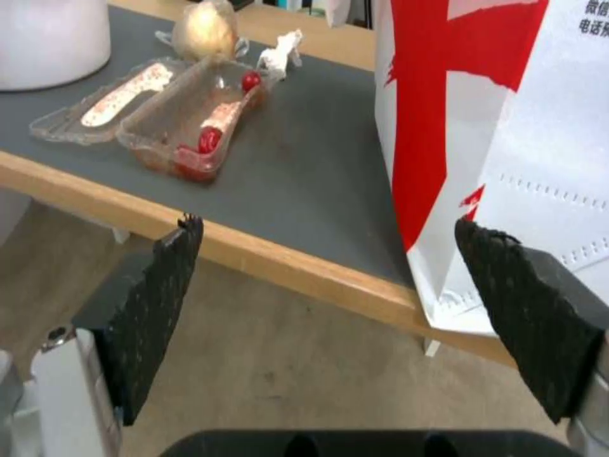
(1) How far is the point at (200,149) from me, looking through this camera? In centimeters, please. Leave out the unit.
Solution: 30.5
(2) How far is the point at (253,82) from me, looking through this camera? In centimeters, please. Leave out the unit.
Solution: 40.7
(3) How far is the point at (52,285) from me, looking through this camera? In centimeters, please. Leave out the unit.
Solution: 114.5
(4) How far is the point at (438,334) from me, looking through this camera? In centimeters, please. Leave out the unit.
Solution: 24.3
